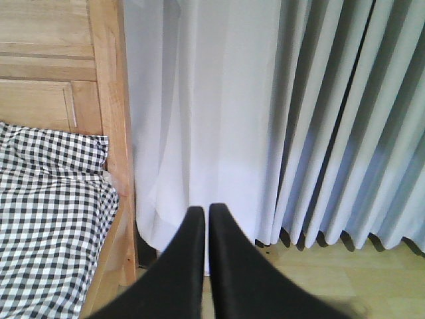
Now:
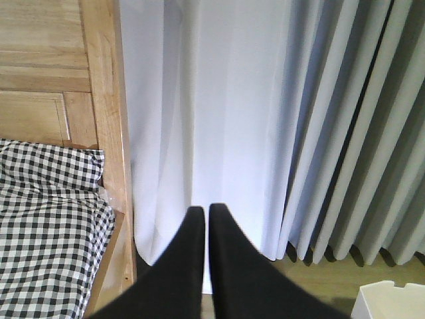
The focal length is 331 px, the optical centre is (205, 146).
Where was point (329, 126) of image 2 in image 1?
[319, 116]
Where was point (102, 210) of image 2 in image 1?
[107, 191]
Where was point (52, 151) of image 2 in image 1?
[60, 136]
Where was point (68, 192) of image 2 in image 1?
[75, 174]
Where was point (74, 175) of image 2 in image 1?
[81, 159]
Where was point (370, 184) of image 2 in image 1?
[358, 171]
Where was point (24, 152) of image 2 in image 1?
[35, 137]
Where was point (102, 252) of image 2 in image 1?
[107, 229]
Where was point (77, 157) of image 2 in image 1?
[83, 142]
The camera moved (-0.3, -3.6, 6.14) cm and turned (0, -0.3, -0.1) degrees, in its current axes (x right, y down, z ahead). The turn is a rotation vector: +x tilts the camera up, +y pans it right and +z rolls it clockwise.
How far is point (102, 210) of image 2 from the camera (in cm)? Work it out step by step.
Same point in image 1: (107, 191)
Lens distortion: small
Without the rotation = (107, 191) rotated by (0, 0.3, 0.1) degrees = (109, 191)
Disparity in y = 191 − 210 = -19 px
Pixels from centre = 191 − 146 = 45 px
Depth = (focal length × move down − pixels from centre × move ahead) / disparity = (331 × (-3.6) − 45 × 6.14) / (-19) = (-1191.6 − 276.3) / (-19) = -1467.9 / (-19) = 77.3 cm
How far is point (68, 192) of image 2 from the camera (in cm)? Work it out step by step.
Same point in image 1: (75, 174)
Lens distortion: small
Without the rotation = (75, 174) rotated by (0, 0.3, 0.1) degrees = (77, 174)
Disparity in y = 174 − 192 = -18 px
Pixels from centre = 174 − 146 = 28 px
Depth = (focal length × move down − pixels from centre × move ahead) / disparity = (331 × (-3.6) − 28 × 6.14) / (-18) = (-1191.6 − 171.92) / (-18) = -1363.52 / (-18) = 75.8 cm
